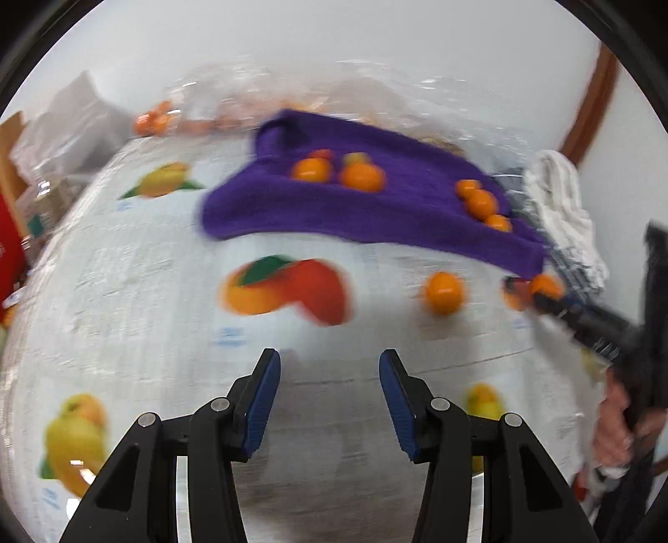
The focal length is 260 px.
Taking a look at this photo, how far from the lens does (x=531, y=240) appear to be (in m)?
0.249

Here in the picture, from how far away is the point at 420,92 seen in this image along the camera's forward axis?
317 mm

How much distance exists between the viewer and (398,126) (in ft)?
1.093

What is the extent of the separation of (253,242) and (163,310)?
3.13 inches

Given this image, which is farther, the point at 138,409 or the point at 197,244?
the point at 197,244

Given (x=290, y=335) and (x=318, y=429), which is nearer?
(x=318, y=429)

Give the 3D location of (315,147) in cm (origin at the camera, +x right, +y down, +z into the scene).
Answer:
(-1.8, -17.9, 28.9)

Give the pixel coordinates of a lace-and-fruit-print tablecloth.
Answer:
(138, 293)

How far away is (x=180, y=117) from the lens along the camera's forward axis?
0.782 feet

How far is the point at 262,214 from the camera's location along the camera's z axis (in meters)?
0.177

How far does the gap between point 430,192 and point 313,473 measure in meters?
0.311

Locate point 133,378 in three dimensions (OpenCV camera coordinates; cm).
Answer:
(-10.5, 4.7, 10.2)

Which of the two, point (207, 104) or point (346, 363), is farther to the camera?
point (207, 104)

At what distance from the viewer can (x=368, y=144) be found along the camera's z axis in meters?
0.321

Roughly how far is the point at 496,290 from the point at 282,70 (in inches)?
16.42

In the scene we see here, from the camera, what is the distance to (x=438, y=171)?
0.346 m

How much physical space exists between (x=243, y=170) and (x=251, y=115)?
16.6 cm

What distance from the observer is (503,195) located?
0.994ft
